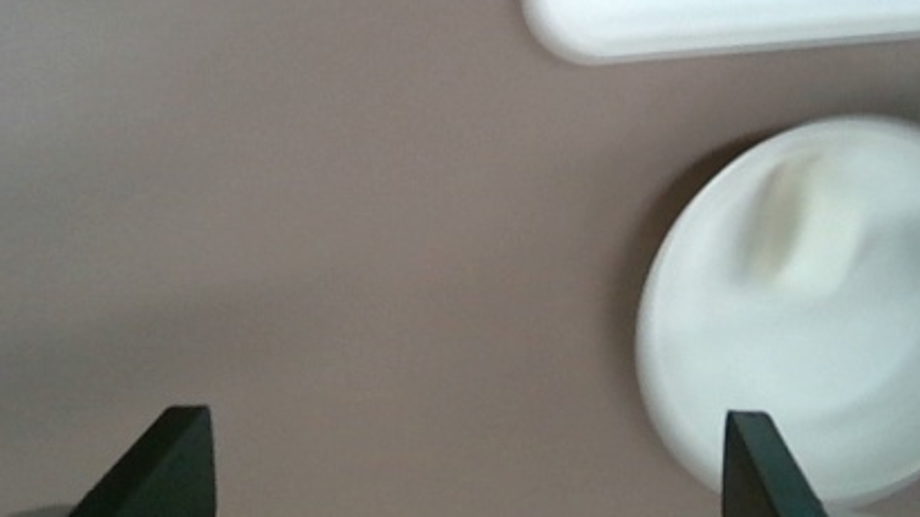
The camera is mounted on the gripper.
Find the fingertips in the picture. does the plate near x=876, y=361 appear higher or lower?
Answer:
Higher.
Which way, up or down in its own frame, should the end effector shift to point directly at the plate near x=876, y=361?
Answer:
Down.
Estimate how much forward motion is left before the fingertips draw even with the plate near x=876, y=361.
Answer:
11.1 inches forward.
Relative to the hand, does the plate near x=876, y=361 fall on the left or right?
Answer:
Right!
